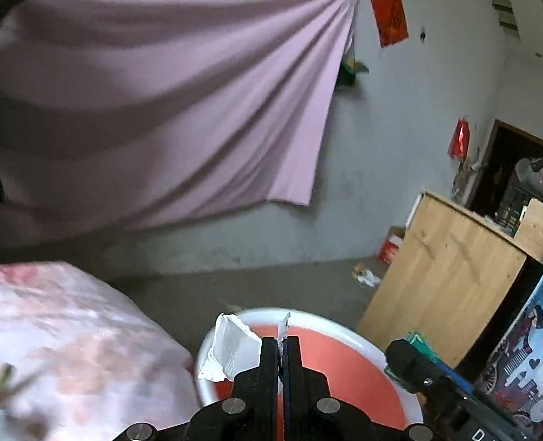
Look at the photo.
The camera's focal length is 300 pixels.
larger camera distance point x=32, y=303 or point x=259, y=415	point x=32, y=303
point x=494, y=143 depth from viewpoint (mm)	3233
point x=60, y=194 camera distance (mm)	777
point x=57, y=163 range from camera (mm)	738
depth reading for point x=202, y=155 (mm)	1052
point x=461, y=173 observed depth (mm)	3017
